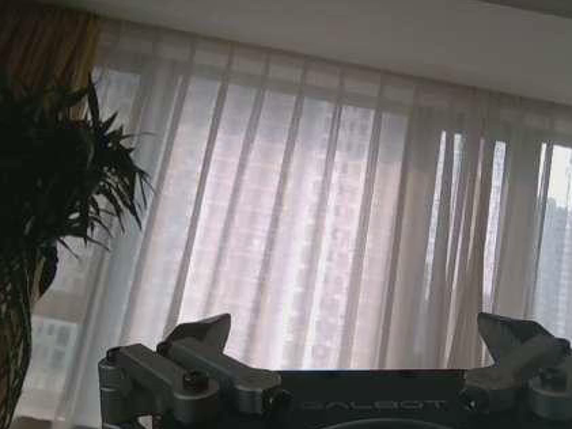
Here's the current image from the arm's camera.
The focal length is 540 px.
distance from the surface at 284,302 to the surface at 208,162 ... 0.7 metres.
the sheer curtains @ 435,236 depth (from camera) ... 2.5 metres.
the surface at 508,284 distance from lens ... 2.5 metres.
